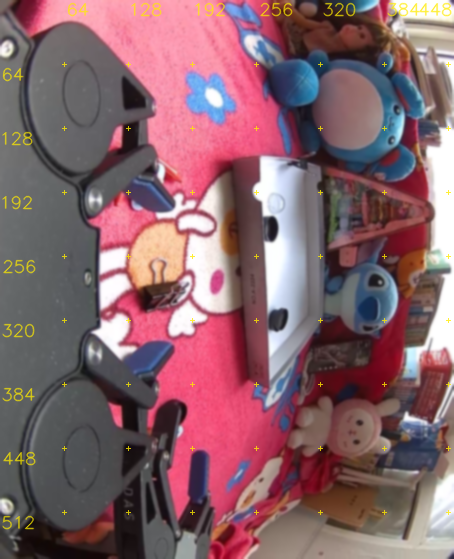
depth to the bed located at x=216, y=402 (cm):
30.4
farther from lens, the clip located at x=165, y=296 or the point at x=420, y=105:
point at x=420, y=105
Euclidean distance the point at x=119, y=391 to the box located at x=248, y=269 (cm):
23.5
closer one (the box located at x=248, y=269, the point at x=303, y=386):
box located at x=248, y=269
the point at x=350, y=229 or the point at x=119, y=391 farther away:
point at x=350, y=229
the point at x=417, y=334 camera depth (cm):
55.9
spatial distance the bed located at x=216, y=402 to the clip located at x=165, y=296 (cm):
17.8
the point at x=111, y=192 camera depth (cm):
6.7
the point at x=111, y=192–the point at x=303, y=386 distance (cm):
59.2
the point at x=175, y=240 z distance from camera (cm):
22.1
